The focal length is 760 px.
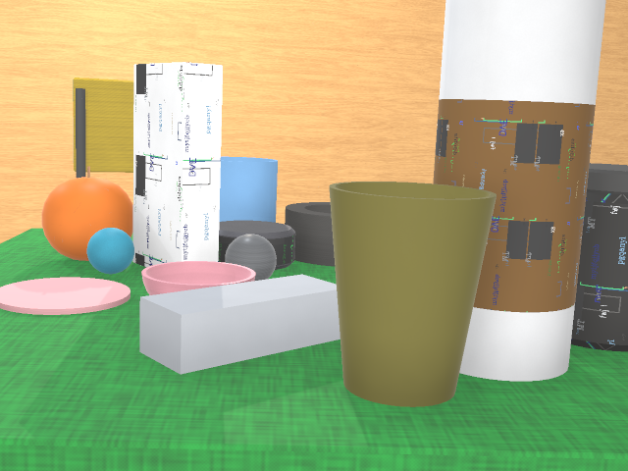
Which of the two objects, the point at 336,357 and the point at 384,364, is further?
the point at 336,357

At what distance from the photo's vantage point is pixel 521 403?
1.300 feet

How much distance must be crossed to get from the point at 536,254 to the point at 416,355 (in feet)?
0.32

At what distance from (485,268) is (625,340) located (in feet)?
0.43

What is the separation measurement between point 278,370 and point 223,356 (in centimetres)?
3.3

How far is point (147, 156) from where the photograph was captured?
2.179ft

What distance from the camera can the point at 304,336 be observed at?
47.2 centimetres

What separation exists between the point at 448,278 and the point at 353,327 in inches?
2.17

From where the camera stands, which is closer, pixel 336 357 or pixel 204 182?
pixel 336 357

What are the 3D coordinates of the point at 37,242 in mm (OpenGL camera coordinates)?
(-285, -8, -776)

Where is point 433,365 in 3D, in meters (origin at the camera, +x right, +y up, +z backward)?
(0.059, -0.065, -0.381)

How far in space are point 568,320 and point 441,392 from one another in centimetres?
10.2

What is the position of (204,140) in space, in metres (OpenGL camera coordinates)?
(-0.091, 0.079, -0.630)

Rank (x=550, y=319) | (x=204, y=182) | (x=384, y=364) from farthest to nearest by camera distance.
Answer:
1. (x=204, y=182)
2. (x=550, y=319)
3. (x=384, y=364)

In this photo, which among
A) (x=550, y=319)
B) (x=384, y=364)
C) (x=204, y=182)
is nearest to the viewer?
(x=384, y=364)

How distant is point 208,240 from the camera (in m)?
0.65

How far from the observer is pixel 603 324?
0.49 meters

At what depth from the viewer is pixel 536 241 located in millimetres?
417

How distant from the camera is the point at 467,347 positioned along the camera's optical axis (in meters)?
0.43

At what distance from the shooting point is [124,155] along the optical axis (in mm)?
2221

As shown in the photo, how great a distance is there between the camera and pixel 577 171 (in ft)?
1.38

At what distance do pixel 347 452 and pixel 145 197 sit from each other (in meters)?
0.40
